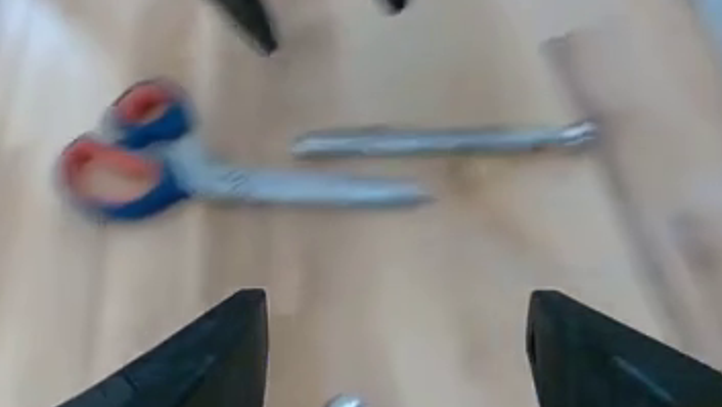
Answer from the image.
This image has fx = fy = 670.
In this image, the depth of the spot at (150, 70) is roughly 38.2 cm.
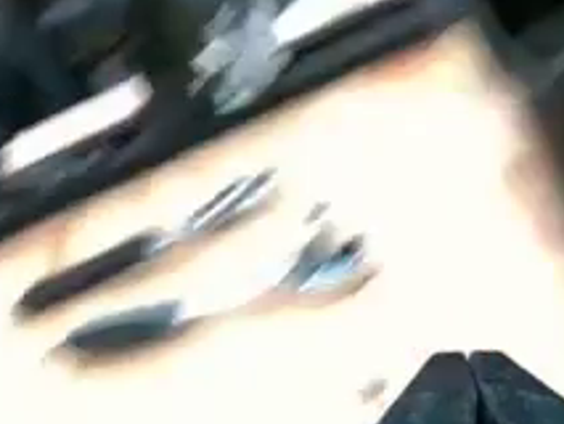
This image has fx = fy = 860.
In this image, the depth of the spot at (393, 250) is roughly 47.2 cm.
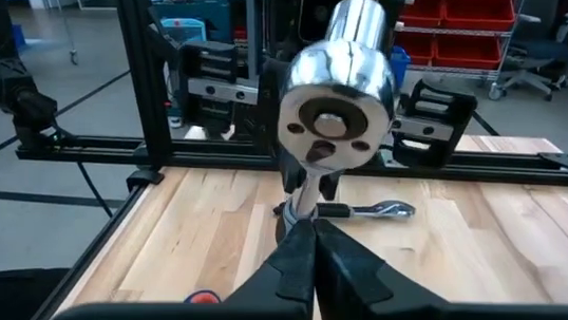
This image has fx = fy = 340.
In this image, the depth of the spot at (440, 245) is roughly 44.9 cm.
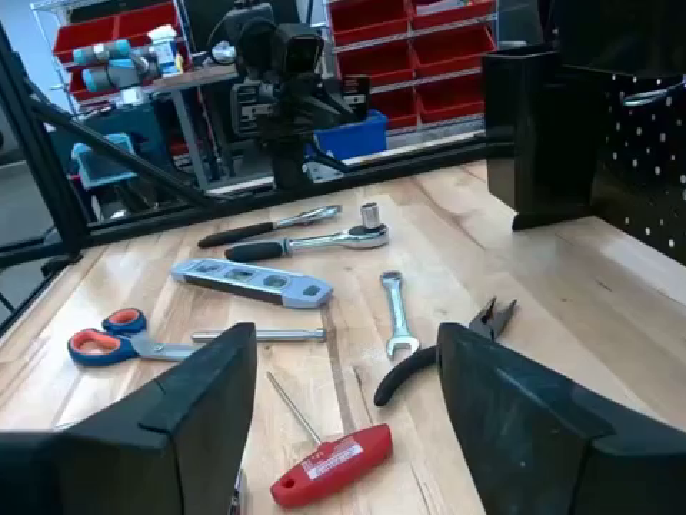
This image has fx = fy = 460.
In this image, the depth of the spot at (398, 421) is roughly 29.8 cm.
